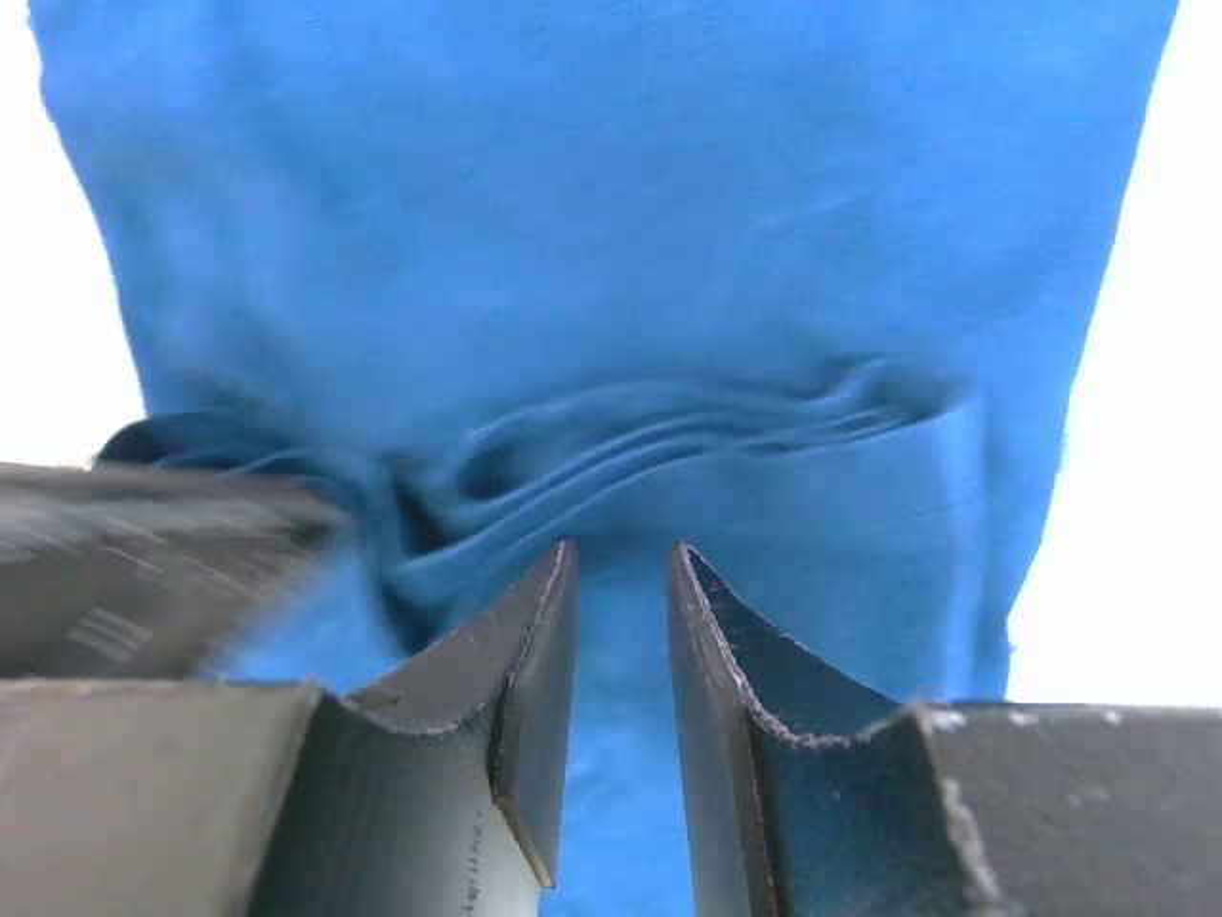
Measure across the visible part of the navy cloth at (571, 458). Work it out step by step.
Real span: about 22.1 cm
Edge pixels: (113, 458), (1056, 458)
Span in pixels = 1056 - 113 = 943 px
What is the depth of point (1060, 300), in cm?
14.3
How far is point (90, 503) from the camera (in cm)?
13.2
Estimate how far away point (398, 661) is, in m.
0.179
